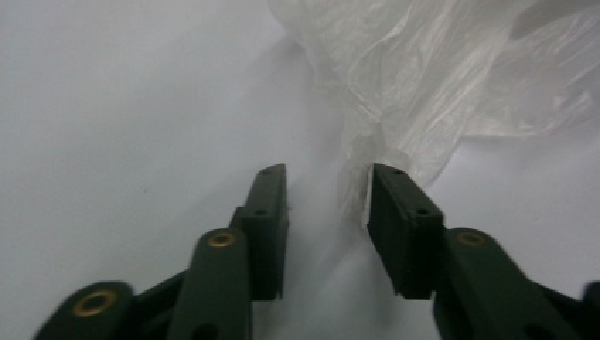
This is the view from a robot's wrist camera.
The spot at pixel (411,180) sits 87 mm from the camera.
Taking depth into account, the spot at pixel (411,180) and the bag at (437,78) are 69 mm apart.
The camera is separated from the bag at (437,78) by 133 mm.
The distance between the lens and the spot at pixel (546,231) is 123 mm.
